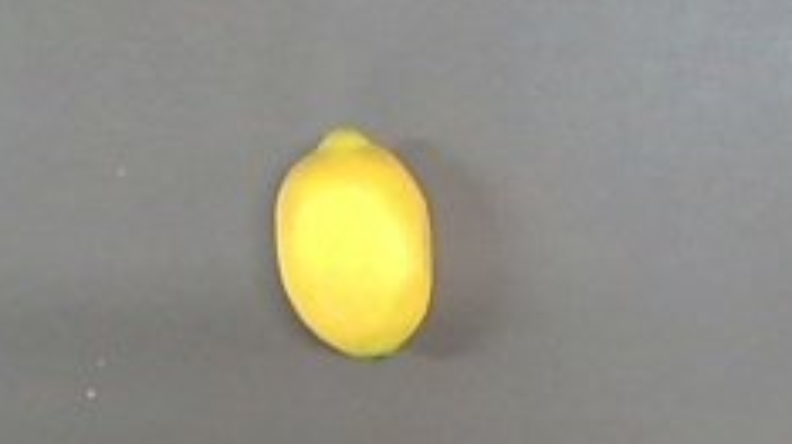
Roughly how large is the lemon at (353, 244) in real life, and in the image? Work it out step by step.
Real size ≈ 8.9 cm
Edges: (344, 129), (362, 356)
Apparent size = √((362 - 344)² + (356 - 129)²) = 228 px
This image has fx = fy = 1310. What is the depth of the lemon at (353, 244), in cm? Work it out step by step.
Depth = focal length × real size / apparent size = 1310 × 8.9 / 228 = 51.1 cm
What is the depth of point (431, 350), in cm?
56.7
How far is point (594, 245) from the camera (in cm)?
55.7
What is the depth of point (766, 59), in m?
0.542
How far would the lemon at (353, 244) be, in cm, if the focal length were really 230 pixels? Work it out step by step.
Depth = focal length × real size / apparent size = 230 × 8.9 / 228 = 9.0 cm
